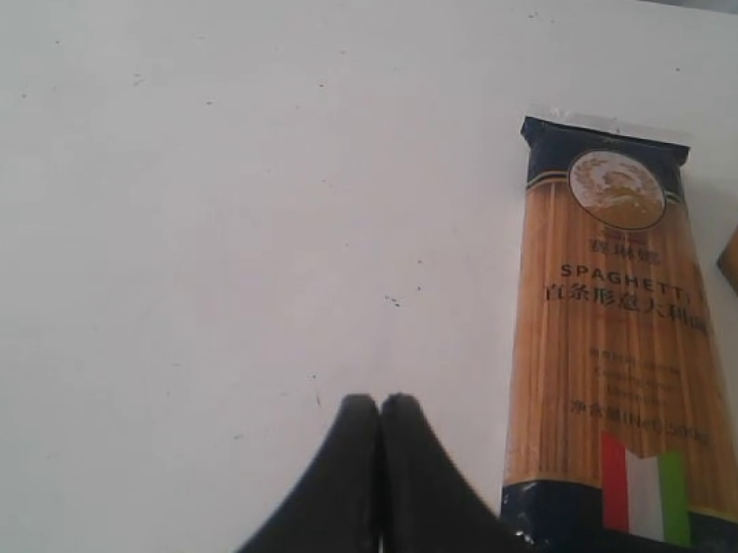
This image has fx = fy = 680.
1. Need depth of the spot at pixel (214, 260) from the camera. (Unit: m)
The spot at pixel (214, 260) sits about 0.34m away.
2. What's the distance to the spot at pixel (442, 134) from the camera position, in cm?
The depth is 45cm.
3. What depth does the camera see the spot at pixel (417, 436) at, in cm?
About 10cm from the camera.
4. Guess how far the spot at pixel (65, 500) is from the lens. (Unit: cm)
That's 25cm.
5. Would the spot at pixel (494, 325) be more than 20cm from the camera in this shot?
Yes.
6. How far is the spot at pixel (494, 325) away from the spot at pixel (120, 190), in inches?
I get 8in.
